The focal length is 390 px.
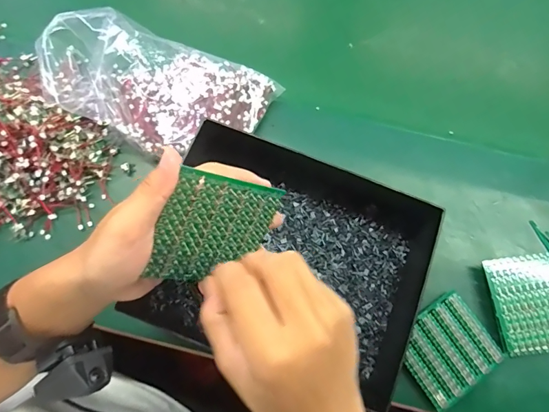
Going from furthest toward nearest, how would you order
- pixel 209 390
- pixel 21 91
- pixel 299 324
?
pixel 209 390
pixel 21 91
pixel 299 324

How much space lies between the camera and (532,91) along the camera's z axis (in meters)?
0.626

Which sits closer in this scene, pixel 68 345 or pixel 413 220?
pixel 68 345

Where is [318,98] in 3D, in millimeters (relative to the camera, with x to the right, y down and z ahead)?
(78, -189, 683)

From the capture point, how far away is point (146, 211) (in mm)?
237

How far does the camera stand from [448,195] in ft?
1.467

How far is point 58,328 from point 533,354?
431 mm

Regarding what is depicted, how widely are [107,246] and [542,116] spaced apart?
0.683 m

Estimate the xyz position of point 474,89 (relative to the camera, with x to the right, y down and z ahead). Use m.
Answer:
(0.336, -0.195, 0.643)

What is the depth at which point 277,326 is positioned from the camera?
0.666 feet

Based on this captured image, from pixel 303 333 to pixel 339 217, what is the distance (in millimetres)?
206

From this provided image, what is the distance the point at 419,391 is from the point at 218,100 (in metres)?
0.363

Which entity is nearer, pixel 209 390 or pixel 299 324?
pixel 299 324

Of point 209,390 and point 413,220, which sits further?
point 209,390

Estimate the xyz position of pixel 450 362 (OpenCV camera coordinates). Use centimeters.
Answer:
(17.4, 15.5, 38.0)

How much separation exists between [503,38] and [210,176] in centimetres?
60.5

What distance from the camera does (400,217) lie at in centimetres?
37.9

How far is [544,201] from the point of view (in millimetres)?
439

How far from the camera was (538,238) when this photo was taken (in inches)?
16.79

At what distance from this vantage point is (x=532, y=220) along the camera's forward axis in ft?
1.421

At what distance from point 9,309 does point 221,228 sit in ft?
0.518

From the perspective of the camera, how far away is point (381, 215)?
15.28 inches

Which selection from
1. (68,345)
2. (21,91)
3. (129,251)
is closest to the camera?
(129,251)
